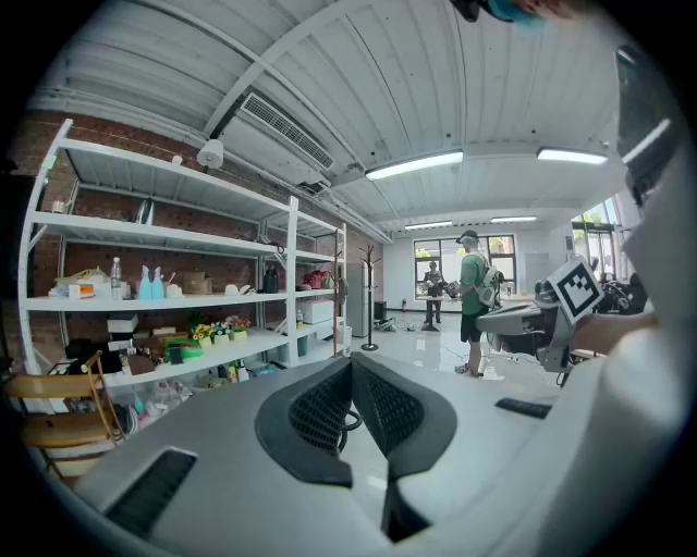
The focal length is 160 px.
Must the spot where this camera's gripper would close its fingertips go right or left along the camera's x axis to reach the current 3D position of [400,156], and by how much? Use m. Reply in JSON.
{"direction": "right", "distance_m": 0.684}

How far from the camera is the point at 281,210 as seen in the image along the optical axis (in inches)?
59.16

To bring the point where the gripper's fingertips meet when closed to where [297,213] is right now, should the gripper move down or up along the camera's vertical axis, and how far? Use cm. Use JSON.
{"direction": "up", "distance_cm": 71.8}

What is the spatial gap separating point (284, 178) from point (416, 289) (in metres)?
5.199

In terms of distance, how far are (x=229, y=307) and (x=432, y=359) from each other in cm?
271.7

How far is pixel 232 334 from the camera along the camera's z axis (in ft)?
4.108

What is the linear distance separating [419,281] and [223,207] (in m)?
5.702

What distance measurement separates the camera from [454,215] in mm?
3786

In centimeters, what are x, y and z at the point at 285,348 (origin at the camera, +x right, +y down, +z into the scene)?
(-75.4, 81.4, 172.8)

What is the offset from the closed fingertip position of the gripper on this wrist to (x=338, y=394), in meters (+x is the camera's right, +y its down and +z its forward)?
(-0.016, 0.017, -0.023)

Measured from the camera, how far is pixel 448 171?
85.95 inches

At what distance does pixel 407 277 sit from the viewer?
221.25 inches

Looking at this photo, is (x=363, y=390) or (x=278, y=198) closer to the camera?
(x=363, y=390)

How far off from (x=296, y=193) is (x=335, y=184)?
2.122 feet

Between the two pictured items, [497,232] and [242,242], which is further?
[497,232]

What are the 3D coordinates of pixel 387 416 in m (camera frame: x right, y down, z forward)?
(0.019, 0.072, 0.070)

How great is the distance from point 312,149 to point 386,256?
15.390 ft

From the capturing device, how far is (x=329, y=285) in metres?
2.141

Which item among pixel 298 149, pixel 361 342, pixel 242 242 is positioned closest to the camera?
pixel 242 242

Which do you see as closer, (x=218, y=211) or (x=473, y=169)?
(x=218, y=211)

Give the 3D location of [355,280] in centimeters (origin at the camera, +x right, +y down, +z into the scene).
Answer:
(7.9, 3.8, 312.0)

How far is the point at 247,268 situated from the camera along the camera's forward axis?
67.78 inches

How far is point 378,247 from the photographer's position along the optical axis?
18.294 feet

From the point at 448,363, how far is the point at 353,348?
57.75 inches

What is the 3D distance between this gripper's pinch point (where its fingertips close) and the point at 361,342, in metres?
3.018

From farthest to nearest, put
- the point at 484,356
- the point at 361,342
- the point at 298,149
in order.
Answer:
the point at 361,342 > the point at 484,356 > the point at 298,149

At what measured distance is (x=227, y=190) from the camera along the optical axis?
1022mm
